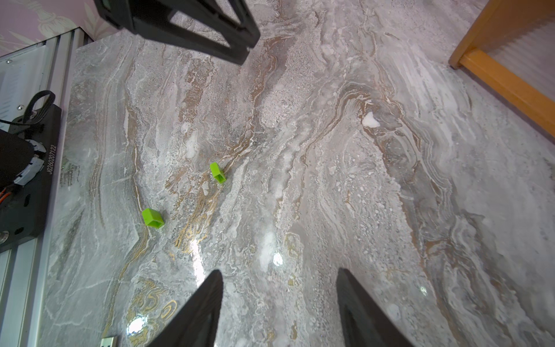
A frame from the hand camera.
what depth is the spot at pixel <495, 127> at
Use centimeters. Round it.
21cm
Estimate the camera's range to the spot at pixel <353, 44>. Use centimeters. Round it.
28cm
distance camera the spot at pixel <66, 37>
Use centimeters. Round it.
39cm
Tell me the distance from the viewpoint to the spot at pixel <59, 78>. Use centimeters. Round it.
34cm
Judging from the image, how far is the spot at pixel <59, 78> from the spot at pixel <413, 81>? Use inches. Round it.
22in
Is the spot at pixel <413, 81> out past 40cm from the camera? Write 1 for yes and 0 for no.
0
